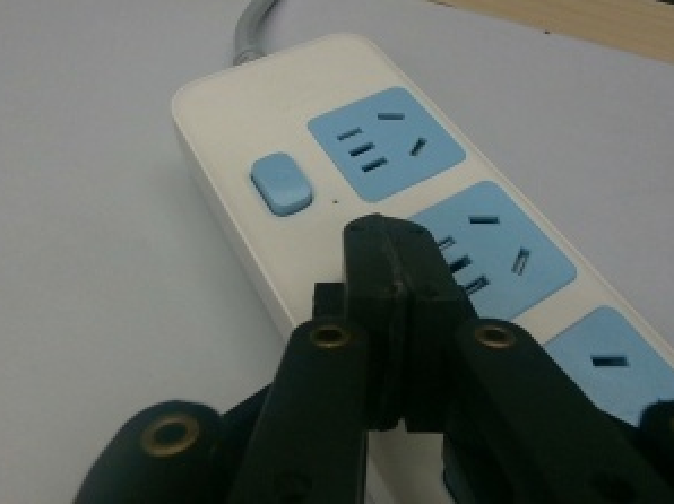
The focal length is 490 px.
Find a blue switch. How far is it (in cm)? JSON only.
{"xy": [277, 177], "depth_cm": 12.6}
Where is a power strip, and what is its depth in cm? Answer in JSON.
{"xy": [320, 143], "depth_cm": 13.6}
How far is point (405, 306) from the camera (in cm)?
7.5
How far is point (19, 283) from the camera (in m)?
0.142
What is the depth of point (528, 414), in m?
0.055
